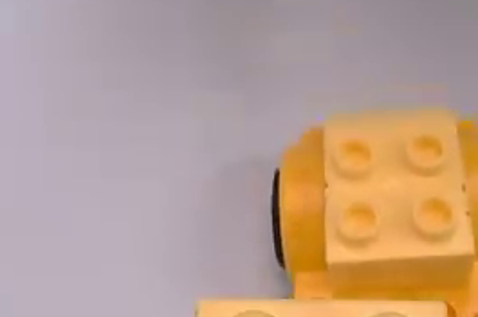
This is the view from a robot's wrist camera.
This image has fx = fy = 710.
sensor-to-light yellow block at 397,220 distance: 6.0 inches.
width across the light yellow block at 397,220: 1.2 inches.
